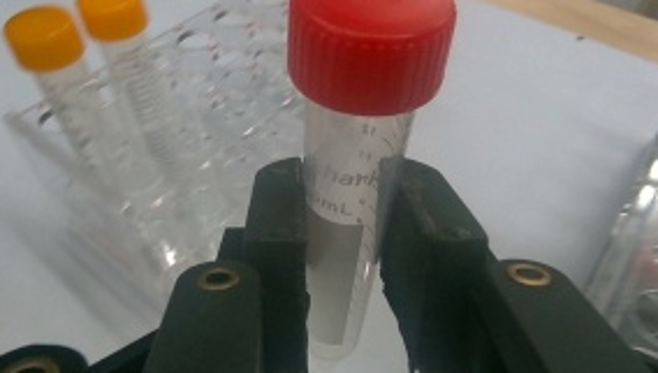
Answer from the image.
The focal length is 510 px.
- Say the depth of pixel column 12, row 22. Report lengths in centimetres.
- 14.7 centimeters.
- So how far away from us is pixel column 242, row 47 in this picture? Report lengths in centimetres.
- 23.3 centimeters.
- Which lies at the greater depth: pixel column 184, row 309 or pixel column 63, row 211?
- Pixel column 63, row 211.
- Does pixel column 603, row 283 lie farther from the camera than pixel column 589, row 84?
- No.
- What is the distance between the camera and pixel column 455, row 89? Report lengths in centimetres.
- 32.9 centimeters.
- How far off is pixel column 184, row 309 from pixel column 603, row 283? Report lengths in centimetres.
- 17.3 centimeters.
